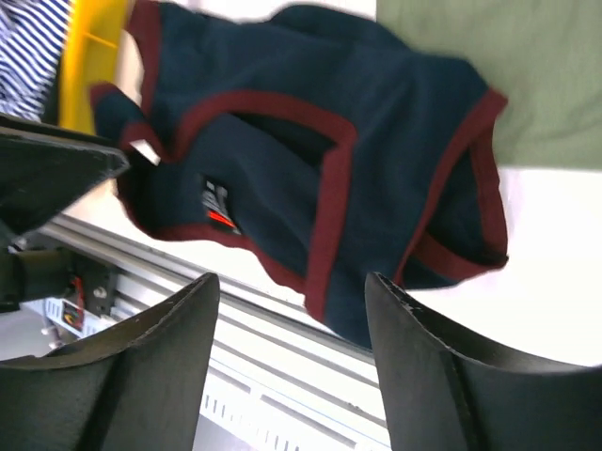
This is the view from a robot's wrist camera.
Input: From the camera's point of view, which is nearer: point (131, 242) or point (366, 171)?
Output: point (366, 171)
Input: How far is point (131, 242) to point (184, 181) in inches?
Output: approx. 7.8 in
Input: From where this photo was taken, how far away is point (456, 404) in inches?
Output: approx. 2.6 in
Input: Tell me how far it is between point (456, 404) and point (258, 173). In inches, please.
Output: approx. 7.8 in
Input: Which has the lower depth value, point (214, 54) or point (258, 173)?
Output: point (258, 173)
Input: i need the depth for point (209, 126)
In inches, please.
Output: approx. 10.6 in
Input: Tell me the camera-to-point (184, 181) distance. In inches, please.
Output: approx. 11.4 in
